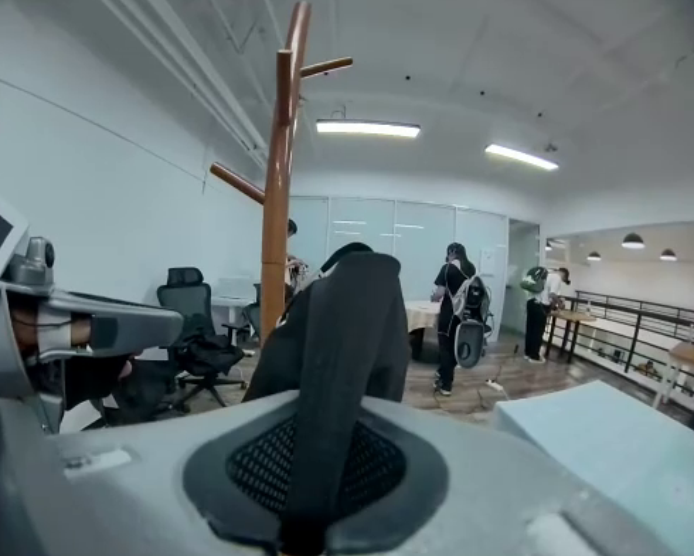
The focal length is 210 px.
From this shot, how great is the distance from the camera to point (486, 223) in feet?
11.429

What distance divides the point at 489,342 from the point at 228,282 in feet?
14.170

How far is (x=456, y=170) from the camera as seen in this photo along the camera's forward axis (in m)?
3.392

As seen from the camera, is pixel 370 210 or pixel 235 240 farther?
pixel 370 210

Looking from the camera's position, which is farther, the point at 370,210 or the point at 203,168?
the point at 370,210

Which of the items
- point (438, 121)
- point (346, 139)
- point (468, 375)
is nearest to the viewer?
point (468, 375)

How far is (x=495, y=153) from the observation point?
319.1 cm

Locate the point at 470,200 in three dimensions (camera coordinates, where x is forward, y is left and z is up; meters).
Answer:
(3.449, -2.202, 1.355)

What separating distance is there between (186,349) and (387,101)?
3.683 metres

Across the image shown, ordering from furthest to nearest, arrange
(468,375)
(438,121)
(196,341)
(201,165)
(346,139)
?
1. (346,139)
2. (438,121)
3. (468,375)
4. (201,165)
5. (196,341)

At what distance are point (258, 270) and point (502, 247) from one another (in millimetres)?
4429

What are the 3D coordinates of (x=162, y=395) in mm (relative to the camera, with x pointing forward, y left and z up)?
(882, 1061, -687)

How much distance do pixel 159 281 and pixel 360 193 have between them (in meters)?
3.013

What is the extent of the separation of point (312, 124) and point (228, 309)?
115.07 inches

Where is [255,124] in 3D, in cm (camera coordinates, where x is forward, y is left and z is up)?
(261.7, 130.7, 231.1)

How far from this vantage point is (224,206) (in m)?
2.433

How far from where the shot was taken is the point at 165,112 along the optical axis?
123.3 cm

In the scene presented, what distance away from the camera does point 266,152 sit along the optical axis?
94.31 inches

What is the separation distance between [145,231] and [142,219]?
10.8 cm

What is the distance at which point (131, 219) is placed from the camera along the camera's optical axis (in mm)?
1138

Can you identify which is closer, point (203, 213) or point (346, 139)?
point (203, 213)

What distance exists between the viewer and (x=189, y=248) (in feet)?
6.088

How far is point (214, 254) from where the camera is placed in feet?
7.556
